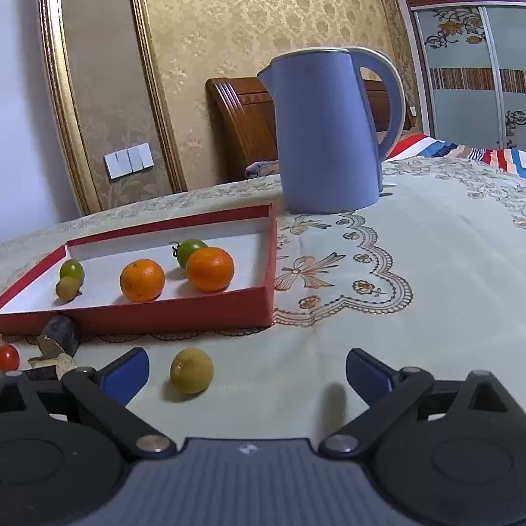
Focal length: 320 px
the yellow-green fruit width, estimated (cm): 2.6
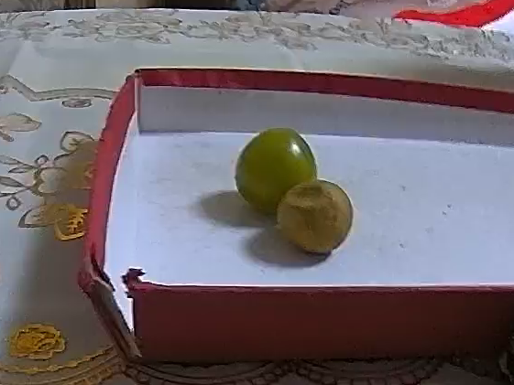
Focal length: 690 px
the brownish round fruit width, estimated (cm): 2.8
